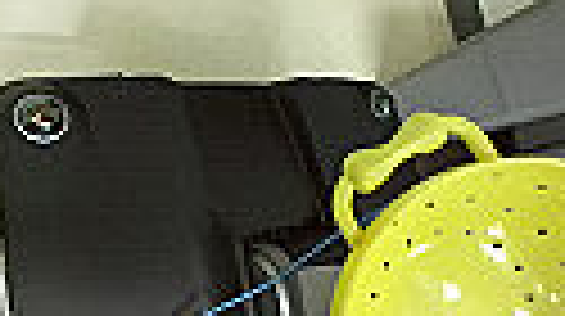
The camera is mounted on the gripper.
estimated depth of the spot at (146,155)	47 centimeters
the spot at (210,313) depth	44 centimeters
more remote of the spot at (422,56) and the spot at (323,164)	The spot at (422,56)
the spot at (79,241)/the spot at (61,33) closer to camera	The spot at (79,241)
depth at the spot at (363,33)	121 centimeters
